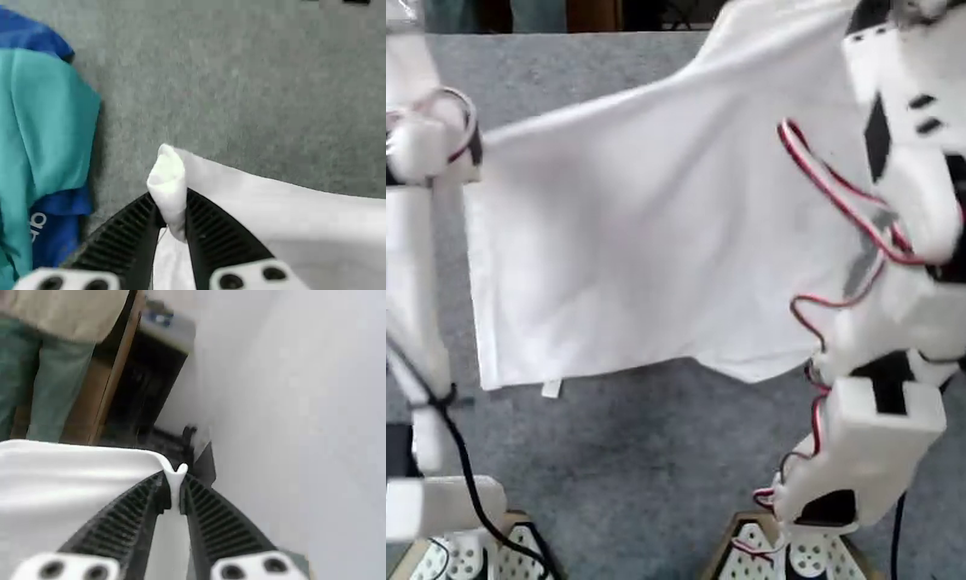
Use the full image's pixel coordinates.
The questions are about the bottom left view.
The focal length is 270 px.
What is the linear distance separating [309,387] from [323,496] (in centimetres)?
28.8

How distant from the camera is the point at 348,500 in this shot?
0.521 meters

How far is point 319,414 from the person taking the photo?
65.8 centimetres

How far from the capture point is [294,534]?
0.636 m

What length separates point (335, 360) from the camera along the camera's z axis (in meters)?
0.654

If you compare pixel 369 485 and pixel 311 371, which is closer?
pixel 369 485

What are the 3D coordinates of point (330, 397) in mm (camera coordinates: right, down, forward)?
(326, -78, 638)

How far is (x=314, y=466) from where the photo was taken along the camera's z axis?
2.069 feet

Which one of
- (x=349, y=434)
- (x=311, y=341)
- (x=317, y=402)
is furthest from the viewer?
(x=311, y=341)

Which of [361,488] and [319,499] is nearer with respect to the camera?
[361,488]

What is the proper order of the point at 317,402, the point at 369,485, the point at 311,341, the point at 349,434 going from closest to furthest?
1. the point at 369,485
2. the point at 349,434
3. the point at 317,402
4. the point at 311,341

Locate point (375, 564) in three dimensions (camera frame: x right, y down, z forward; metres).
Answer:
(0.302, 0.214, 0.440)

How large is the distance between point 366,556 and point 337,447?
0.703ft

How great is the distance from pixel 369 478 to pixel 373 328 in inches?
12.36

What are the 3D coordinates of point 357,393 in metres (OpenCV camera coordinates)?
(0.346, -0.080, 0.567)

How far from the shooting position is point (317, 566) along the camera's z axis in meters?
0.549

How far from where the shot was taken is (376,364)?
53.8 cm

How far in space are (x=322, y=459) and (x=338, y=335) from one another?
12.08 inches

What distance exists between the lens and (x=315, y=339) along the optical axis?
74.7 centimetres

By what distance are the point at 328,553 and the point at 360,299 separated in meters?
0.561

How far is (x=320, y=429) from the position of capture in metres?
0.643

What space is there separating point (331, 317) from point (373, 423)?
34.2 cm

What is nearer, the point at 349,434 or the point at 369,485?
the point at 369,485
